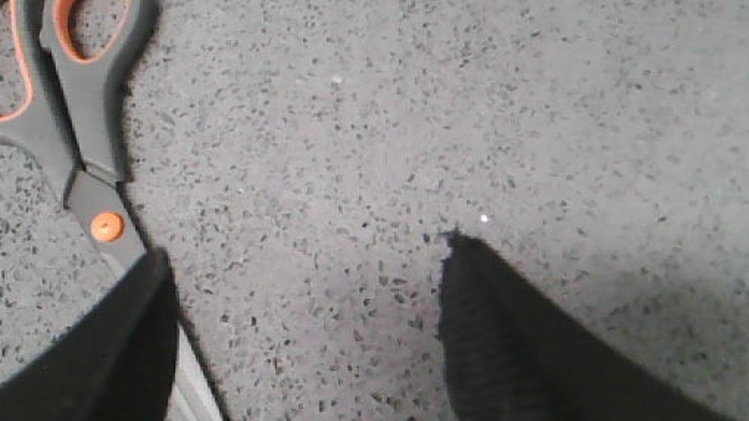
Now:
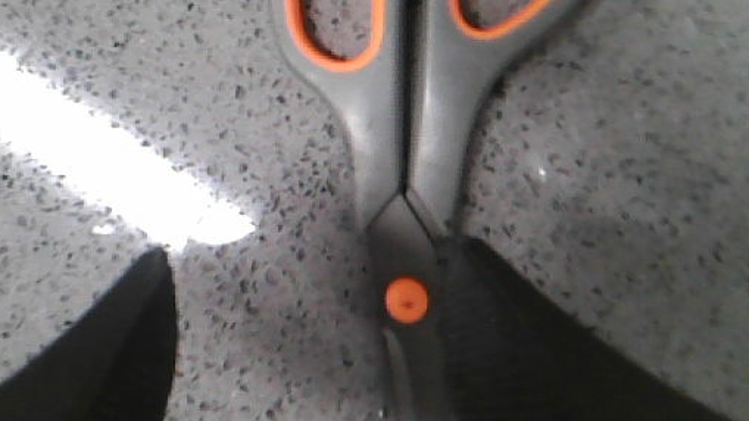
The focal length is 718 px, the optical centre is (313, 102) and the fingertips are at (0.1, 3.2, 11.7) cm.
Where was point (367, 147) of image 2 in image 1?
[44, 151]
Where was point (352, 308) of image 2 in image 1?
[82, 263]
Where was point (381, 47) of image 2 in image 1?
[34, 92]
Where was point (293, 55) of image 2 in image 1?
out of view
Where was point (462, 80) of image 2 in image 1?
[90, 87]
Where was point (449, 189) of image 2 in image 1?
[110, 150]
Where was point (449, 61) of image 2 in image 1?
[78, 81]
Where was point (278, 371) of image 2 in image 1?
[44, 334]
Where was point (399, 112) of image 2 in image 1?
[62, 125]
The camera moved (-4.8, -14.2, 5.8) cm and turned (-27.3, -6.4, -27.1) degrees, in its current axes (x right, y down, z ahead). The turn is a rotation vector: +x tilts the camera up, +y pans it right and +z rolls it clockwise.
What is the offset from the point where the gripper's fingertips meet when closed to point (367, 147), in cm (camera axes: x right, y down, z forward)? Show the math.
In image 1: (44, 151)
Lens distortion: small
Without the rotation = (44, 151) rotated by (27.3, 6.4, 27.1) degrees = (196, -318)
Disparity in y = -318 - 147 = -465 px
Pixels from centre = -318 - 102 = -420 px
Depth = (focal length · move down - pixels from centre · move ahead) / disparity = (718 · (-14.2) - (-420) · 5.8) / (-465) = (-10195.6 - (-2436)) / (-465) = -7759.6 / (-465) = 16.7 cm
Right of the camera = (x - centre x) · depth / focal length = (367 - 313) · 16.7 / 718 = 1.3 cm
Down from the camera = (y - centre y) · depth / focal length = (147 - 102) · 16.7 / 718 = 1.0 cm
From the fingertips = (right, down, depth) - fingertips = (1.3, 1.0, 16.7) - (0.1, 3.2, 11.7) = (1.2, -2.2, 5.0) cm
Between the fingers? no
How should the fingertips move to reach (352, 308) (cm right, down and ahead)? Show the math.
In image 1: (82, 263)
Lens distortion: small
Without the rotation = (82, 263) rotated by (27.3, 6.4, 27.1) degrees = (192, -180)
Disparity in y = -180 - 308 = -488 px
Pixels from centre = -180 - 102 = -282 px
Depth = (focal length · move down - pixels from centre · move ahead) / disparity = (718 · (-14.2) - (-282) · 5.8) / (-488) = (-10195.6 - (-1635.6)) / (-488) = -8560 / (-488) = 17.5 cm
Right of the camera = (x - centre x) · depth / focal length = (352 - 313) · 17.5 / 718 = 1.0 cm
Down from the camera = (y - centre y) · depth / focal length = (308 - 102) · 17.5 / 718 = 5.0 cm
From the fingertips = (right, down, depth) - fingertips = (1.0, 5.0, 17.5) - (0.1, 3.2, 11.7) = (0.9, 1.8, 5.8) cm
Between the fingers? no
